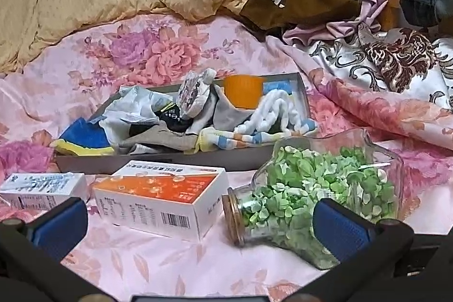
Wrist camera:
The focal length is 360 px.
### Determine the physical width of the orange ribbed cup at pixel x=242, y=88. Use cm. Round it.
5 centimeters

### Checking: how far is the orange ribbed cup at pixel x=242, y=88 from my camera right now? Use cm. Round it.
41 centimeters

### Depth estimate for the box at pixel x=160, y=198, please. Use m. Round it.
0.33 meters

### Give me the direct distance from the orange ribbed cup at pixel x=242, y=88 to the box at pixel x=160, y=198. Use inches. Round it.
6 inches

